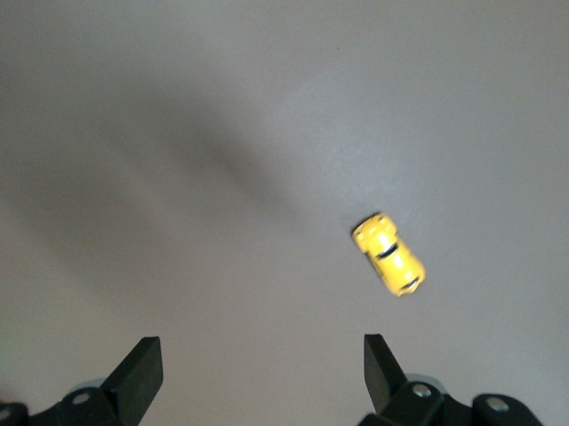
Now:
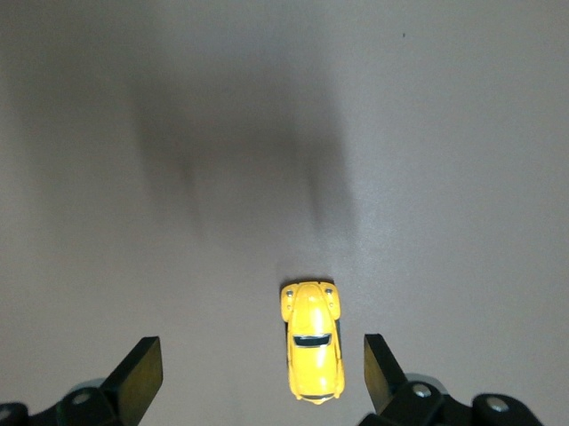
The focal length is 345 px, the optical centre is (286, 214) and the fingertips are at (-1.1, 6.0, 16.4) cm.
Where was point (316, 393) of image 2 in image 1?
[408, 282]
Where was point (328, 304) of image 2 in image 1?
[384, 227]
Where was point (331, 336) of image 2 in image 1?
[397, 244]
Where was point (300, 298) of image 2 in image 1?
[366, 232]
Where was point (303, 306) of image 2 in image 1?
[371, 236]
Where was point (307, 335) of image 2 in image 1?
[383, 251]
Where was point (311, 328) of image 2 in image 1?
[383, 246]
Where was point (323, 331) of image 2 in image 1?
[390, 243]
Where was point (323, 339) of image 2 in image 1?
[393, 248]
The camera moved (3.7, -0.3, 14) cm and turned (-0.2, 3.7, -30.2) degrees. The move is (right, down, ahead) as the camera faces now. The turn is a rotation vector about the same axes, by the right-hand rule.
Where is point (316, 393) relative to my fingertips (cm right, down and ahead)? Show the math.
Match in image 1: (408, 282)
Lens distortion: small
Corrected for the turn = (408, 282) rotated by (0.2, -3.7, 30.2) degrees = (335, 325)
Shift in y = 325 - 393 = -68 px
Pixels from centre = 325 - 214 = 111 px
Depth = (focal length × move down - pixels from centre × move ahead) / shift = (345 × (-0.3) - 111 × 14) / (-68) = (-103.5 - 1554) / (-68) = -1657.5 / (-68) = 24.4 cm
Right of the camera ≈ 2.1 cm
Down from the camera ≈ 12.9 cm
Offset = (right, down, depth) - fingertips = (2.1, 12.9, 24.4) - (-1.1, 6.0, 16.4) = (3.2, 6.9, 8.0) cm
Is that point where the fingertips would close? no
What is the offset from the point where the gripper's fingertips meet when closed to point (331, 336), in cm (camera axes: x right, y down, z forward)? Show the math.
Match in image 1: (397, 244)
Lens distortion: small
Corrected for the turn = (397, 244) rotated by (0.2, -3.7, 30.2) degrees = (345, 288)
Shift in y = 288 - 336 = -48 px
Pixels from centre = 288 - 214 = 74 px
Depth = (focal length × move down - pixels from centre × move ahead) / shift = (345 × (-0.3) - 74 × 14) / (-48) = (-103.5 - 1036) / (-48) = -1139.5 / (-48) = 23.7 cm
Right of the camera = (x - centre x) × depth / focal length = (331 - 286) × 23.7 / 345 = 3.1 cm
Down from the camera = (y - centre y) × depth / focal length = (336 - 214) × 23.7 / 345 = 8.4 cm
Offset = (right, down, depth) - fingertips = (3.1, 8.4, 23.7) - (-1.1, 6.0, 16.4) = (4.2, 2.4, 7.3) cm
Is that point where the fingertips would close? no
